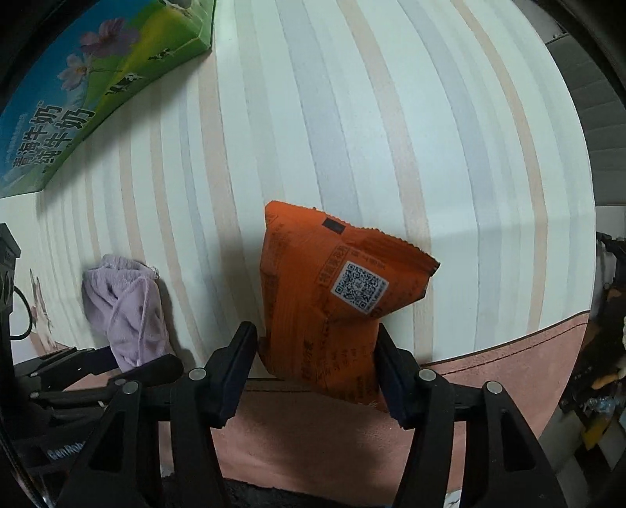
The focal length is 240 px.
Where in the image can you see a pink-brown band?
[313,430]

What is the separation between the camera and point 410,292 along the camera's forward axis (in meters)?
0.075

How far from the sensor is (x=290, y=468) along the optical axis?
0.543 feet

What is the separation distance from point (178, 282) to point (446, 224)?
15.7 cm

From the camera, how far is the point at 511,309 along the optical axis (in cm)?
10.7

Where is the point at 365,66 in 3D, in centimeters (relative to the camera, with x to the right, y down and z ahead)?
(2.8, -10.5, 9.2)

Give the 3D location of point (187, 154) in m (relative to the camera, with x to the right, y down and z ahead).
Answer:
(-0.073, -0.065, 0.117)

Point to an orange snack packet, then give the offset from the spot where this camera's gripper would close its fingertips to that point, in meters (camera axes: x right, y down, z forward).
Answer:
(325, 297), offset (0.003, -0.025, -0.048)

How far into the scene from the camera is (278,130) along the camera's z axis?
10.8 centimetres

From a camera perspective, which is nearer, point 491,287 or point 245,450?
point 491,287

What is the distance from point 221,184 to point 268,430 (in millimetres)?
177

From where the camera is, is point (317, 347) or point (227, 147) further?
point (227, 147)

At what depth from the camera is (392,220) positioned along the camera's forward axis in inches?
4.29

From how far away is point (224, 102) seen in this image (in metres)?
0.107

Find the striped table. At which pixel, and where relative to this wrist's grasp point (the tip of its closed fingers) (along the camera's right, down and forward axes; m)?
(352, 117), offset (0.019, -0.108, -0.028)

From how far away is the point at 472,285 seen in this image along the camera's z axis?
0.109 meters

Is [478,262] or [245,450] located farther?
[245,450]

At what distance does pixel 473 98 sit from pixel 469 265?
0.311 ft

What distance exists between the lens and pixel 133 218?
13.2cm
